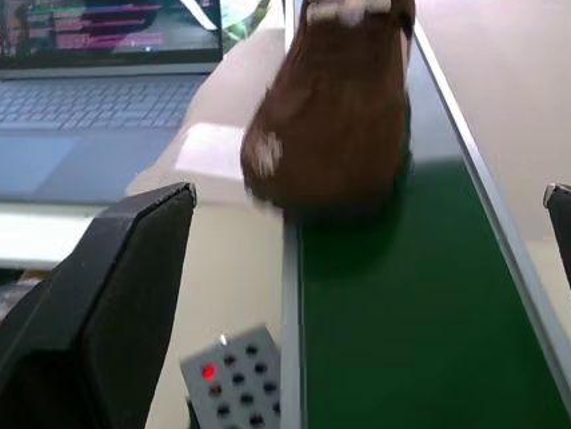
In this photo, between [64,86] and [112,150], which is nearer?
[112,150]

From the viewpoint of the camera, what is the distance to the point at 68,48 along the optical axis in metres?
0.641

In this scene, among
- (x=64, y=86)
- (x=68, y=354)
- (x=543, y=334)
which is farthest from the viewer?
(x=64, y=86)

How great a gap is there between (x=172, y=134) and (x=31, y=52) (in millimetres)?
272

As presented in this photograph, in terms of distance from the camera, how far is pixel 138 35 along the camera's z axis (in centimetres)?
62.0

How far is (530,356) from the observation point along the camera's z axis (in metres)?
0.157

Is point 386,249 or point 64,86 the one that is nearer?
point 386,249

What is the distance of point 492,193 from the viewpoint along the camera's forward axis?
8.18 inches

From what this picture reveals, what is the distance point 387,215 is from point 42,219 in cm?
33.0

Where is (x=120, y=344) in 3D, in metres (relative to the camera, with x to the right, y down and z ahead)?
(-0.021, 0.017, 0.071)

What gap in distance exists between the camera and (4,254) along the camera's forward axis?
16.38 inches

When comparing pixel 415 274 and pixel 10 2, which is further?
pixel 10 2

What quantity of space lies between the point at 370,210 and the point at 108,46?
52.5 centimetres

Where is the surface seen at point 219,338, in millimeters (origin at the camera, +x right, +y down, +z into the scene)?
(-31, 59, 258)

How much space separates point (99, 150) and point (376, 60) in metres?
0.380

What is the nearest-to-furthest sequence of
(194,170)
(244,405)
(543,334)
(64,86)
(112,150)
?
(543,334)
(244,405)
(194,170)
(112,150)
(64,86)

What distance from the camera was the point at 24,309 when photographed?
0.067 metres

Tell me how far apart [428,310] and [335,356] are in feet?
0.113

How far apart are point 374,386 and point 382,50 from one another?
116mm

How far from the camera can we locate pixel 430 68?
285 mm

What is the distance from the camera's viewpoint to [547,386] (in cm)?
14.8

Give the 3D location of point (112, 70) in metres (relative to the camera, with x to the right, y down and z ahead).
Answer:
(-0.205, -0.173, 0.634)

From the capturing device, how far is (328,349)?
0.174 m
